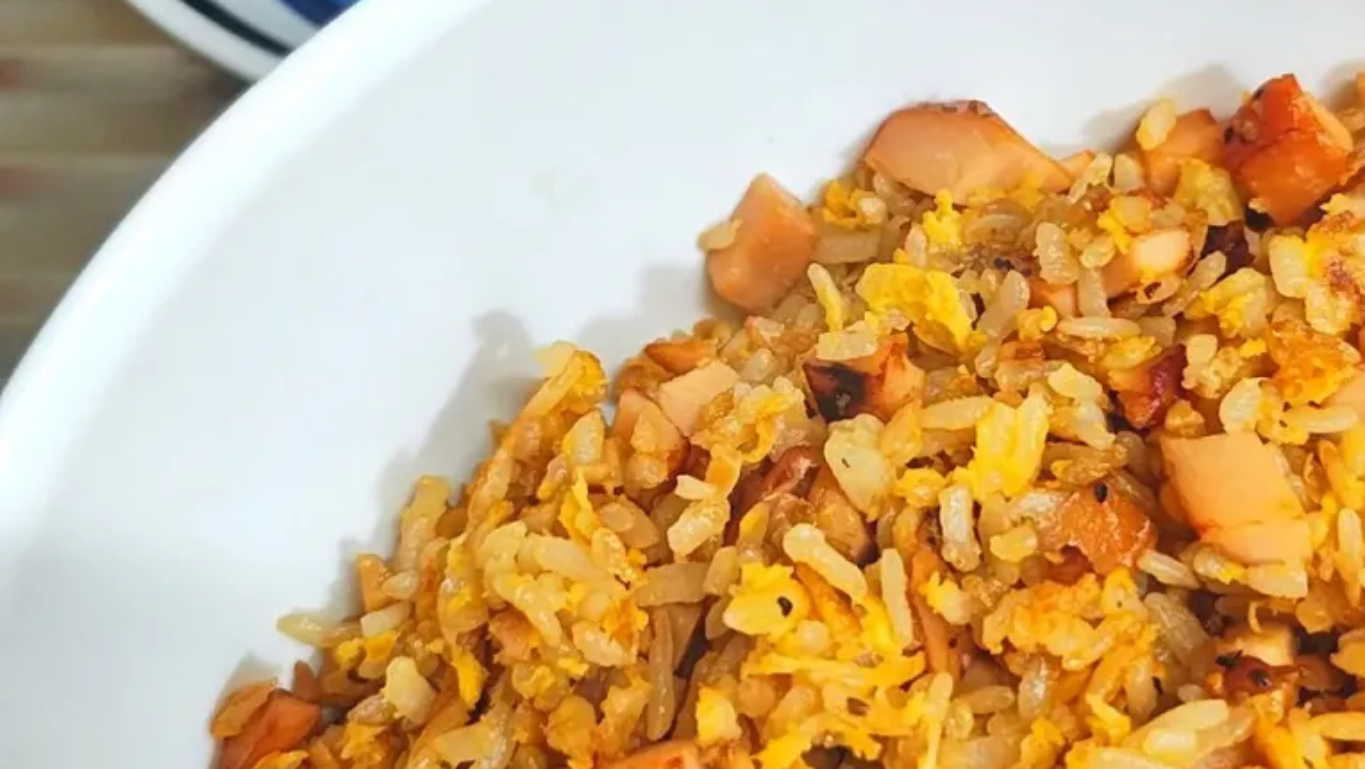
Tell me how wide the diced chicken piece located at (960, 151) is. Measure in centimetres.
Around 1.1 cm across.

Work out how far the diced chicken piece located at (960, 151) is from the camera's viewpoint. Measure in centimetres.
31.6 cm or so.

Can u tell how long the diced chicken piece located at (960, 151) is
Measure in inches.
0.9 in end to end.

